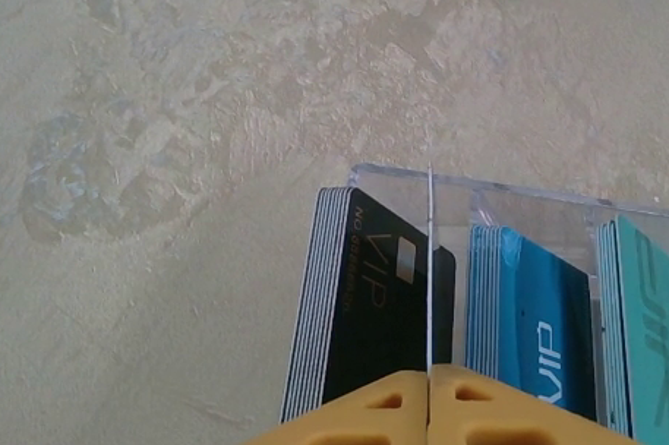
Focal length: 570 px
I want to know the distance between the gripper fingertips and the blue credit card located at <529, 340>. 6 cm
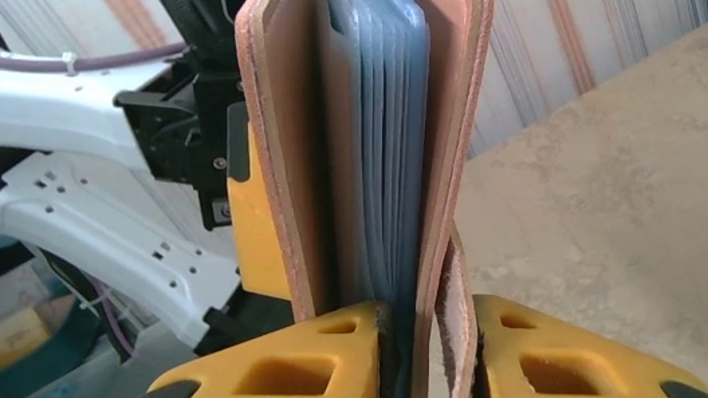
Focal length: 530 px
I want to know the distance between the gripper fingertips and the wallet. 6 cm
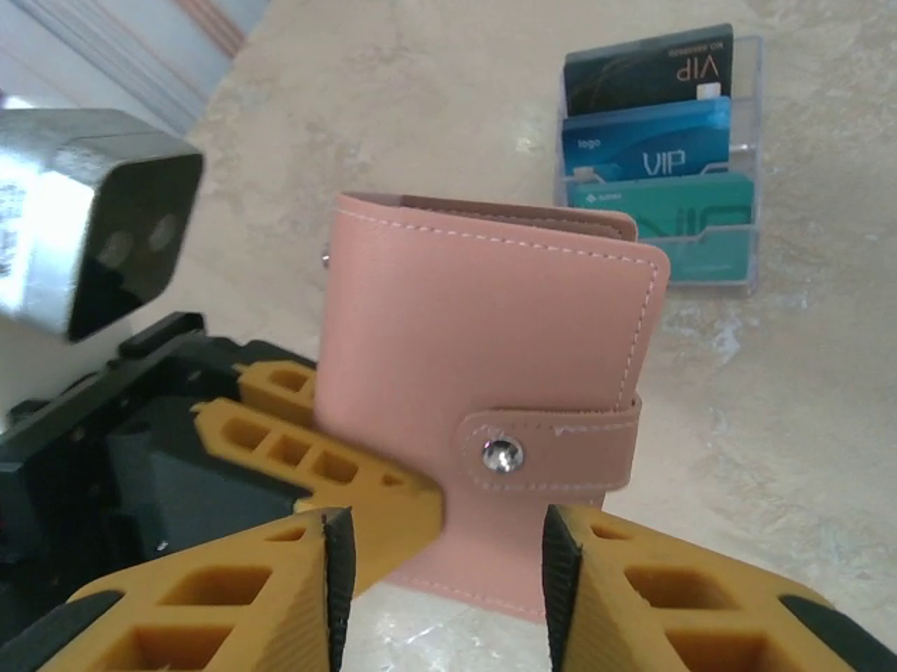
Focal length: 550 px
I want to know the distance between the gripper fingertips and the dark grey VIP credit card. 29 cm
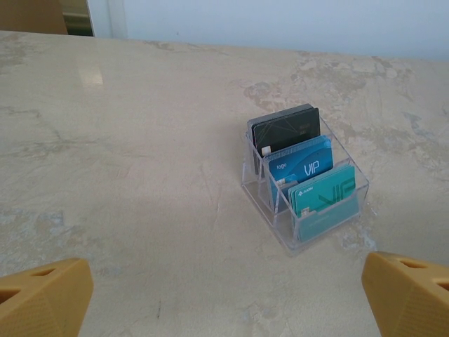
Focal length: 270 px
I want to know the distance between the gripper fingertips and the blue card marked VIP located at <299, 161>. 21 cm
